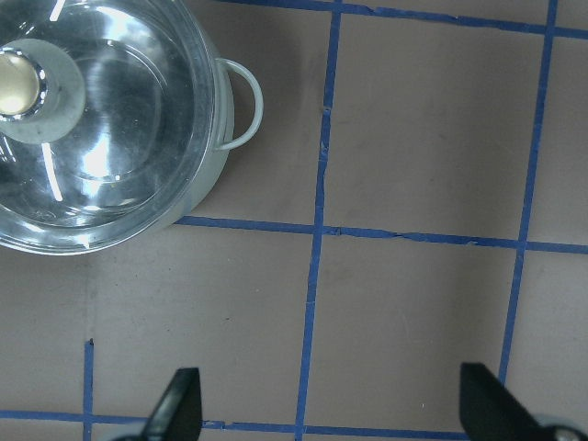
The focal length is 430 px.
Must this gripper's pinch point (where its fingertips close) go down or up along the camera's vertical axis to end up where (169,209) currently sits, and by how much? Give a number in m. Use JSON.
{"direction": "up", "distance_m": 0.066}

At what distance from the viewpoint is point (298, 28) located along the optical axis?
1.481 feet

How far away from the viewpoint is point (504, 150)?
477 millimetres

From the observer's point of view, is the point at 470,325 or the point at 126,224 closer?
the point at 126,224

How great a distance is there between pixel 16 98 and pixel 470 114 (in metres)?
0.423

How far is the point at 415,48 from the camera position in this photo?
0.460m

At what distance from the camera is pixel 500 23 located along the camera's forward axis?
461mm

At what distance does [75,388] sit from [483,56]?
58.7 centimetres

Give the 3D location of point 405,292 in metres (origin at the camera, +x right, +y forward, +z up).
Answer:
(0.126, 0.491, -0.083)

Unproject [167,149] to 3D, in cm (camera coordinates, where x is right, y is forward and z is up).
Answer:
(-12.3, 40.9, 6.8)

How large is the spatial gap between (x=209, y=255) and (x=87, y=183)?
5.81 inches

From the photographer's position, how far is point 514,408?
11.4 cm

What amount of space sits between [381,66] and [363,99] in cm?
4.0

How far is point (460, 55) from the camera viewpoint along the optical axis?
46.3 cm

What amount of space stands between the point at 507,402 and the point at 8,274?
512mm

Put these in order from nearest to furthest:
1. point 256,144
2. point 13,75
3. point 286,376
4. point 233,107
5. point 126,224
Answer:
point 13,75
point 126,224
point 233,107
point 256,144
point 286,376

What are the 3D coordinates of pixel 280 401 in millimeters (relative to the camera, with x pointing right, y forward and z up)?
(-18, 499, -212)

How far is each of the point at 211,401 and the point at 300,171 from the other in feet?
0.931

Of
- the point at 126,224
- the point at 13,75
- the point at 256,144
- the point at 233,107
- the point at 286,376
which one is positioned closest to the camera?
the point at 13,75

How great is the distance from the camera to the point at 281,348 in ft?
1.613

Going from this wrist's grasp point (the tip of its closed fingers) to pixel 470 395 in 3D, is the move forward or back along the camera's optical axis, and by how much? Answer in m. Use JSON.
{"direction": "back", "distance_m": 0.024}

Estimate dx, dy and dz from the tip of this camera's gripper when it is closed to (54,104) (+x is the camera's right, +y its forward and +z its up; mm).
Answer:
(-169, 118, 134)

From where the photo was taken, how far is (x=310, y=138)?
465 mm

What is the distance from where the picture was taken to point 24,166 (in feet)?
1.180

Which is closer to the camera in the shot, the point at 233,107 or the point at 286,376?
the point at 233,107

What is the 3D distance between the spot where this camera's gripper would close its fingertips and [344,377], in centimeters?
36.4

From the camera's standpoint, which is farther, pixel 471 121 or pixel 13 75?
pixel 471 121
